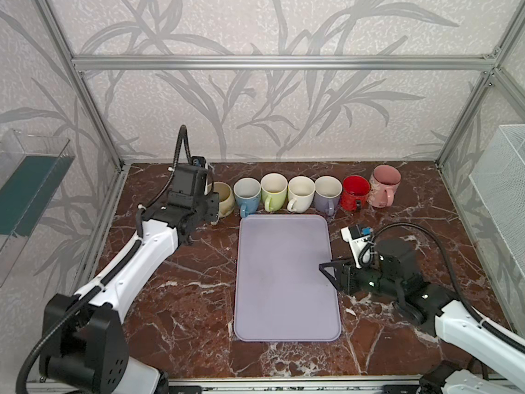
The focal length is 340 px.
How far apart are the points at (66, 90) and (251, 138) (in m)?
0.580
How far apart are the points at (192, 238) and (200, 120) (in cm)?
40.2
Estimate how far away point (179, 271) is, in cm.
96.9
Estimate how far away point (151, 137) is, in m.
1.196
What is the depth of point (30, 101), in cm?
83.1
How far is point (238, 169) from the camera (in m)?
1.223
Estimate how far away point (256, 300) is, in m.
0.903
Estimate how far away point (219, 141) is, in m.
1.220
